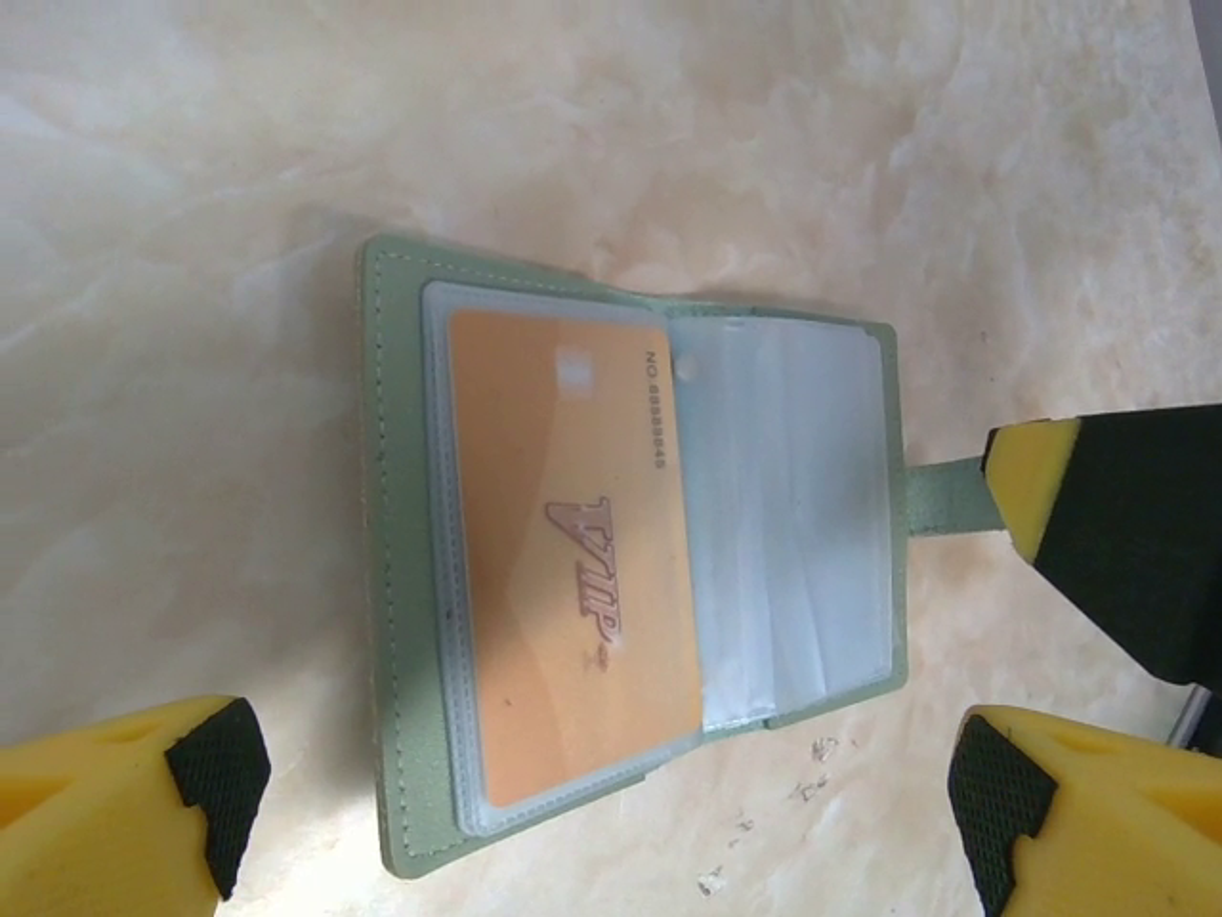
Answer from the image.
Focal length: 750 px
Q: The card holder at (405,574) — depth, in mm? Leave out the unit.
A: 121
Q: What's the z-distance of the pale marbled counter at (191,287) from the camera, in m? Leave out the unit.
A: 0.122
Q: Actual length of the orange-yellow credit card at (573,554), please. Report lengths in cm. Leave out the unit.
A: 8.5
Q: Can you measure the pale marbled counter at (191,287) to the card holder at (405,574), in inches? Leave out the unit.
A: 2.3
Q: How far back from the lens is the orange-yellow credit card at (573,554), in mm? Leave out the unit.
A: 138
